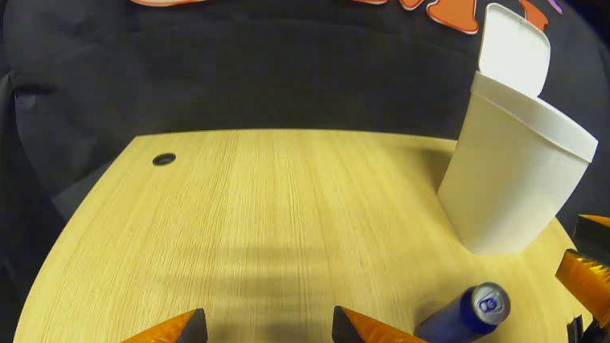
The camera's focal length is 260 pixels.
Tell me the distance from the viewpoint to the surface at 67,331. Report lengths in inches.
roughly 5.7 in
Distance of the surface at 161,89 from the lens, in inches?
roughly 19.3 in
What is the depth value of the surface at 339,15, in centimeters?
roughly 42.9 cm
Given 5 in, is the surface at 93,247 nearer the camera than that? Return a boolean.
false
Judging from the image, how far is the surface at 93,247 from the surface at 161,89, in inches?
roughly 16.0 in
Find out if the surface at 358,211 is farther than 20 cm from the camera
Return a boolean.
true
